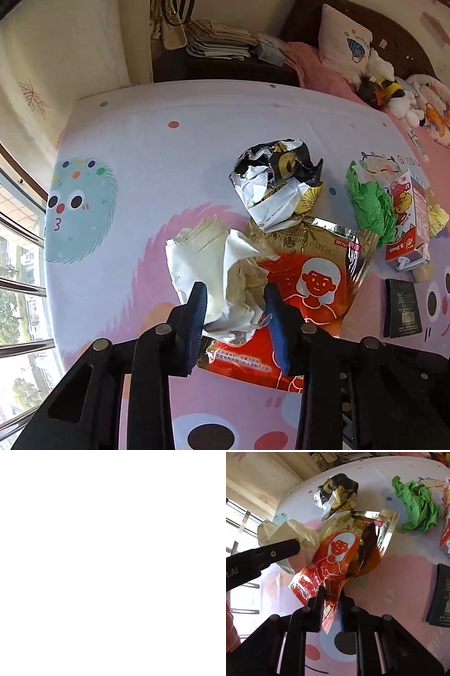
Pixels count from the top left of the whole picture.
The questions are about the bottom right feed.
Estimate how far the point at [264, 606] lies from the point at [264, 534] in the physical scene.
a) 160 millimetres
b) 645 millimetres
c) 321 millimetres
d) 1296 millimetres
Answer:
a)
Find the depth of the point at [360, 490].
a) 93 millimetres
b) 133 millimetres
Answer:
b)
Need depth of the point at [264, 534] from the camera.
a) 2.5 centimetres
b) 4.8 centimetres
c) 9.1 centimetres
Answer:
c)
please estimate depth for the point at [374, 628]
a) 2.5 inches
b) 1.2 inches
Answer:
a)
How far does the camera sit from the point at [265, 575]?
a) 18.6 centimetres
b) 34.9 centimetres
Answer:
a)
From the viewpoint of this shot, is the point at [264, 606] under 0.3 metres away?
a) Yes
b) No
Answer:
a)
